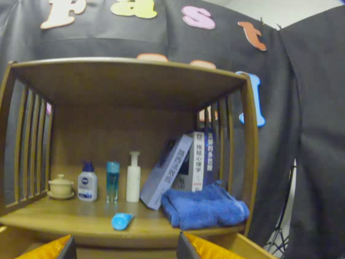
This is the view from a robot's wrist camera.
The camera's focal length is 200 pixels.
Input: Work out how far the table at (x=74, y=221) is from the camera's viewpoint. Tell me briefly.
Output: About 34 centimeters from the camera.
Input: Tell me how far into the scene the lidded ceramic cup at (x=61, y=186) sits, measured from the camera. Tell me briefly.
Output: Roughly 51 centimeters from the viewpoint.
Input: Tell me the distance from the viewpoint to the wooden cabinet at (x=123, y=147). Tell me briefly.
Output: It's about 69 centimeters away.
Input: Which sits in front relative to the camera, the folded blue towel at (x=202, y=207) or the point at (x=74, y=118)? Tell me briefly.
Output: That would be the folded blue towel at (x=202, y=207).
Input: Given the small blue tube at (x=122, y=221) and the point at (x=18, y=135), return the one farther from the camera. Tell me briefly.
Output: The point at (x=18, y=135), by depth.
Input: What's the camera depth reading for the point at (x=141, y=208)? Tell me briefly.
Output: About 51 centimeters.
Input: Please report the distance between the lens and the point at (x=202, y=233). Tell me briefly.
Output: It's about 35 centimeters away.
